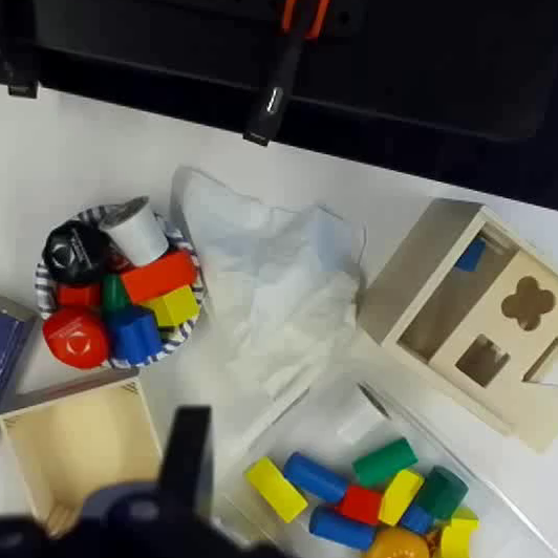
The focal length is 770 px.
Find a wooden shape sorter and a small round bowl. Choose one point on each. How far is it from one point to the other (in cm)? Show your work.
Wooden shape sorter: pixel (488, 317), depth: about 65.4 cm
Small round bowl: pixel (46, 293), depth: about 67.0 cm
Offset in the image plane: about 38.0 cm
Depth offset = 67.0 - 65.4 = 1.6 cm
Total distance = sqrt(offset in the image plane^2 + depth offset^2) = sqrt(38.0^2 + 1.6^2) = 38.0 cm
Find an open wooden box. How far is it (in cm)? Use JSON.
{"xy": [83, 443], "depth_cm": 74.7}
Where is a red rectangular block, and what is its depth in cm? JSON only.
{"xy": [161, 277], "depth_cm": 66.4}
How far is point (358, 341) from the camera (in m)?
0.773
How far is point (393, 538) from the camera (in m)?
0.796
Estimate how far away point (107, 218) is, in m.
0.643
